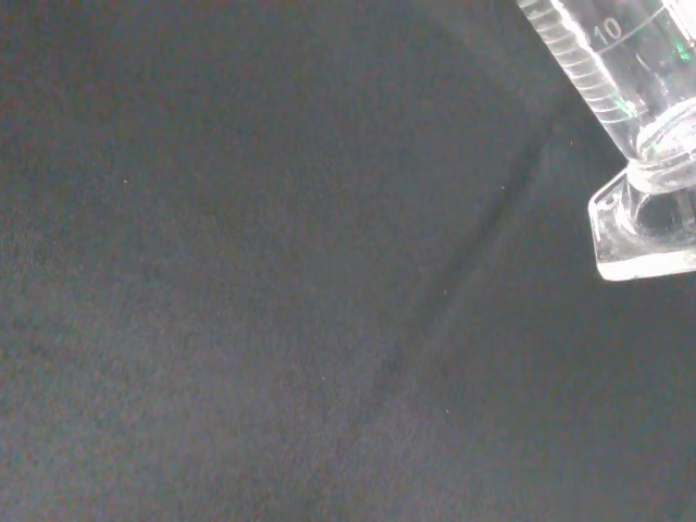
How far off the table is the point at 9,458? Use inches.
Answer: roughly 0.0 inches
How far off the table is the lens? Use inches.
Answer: roughly 10.9 inches
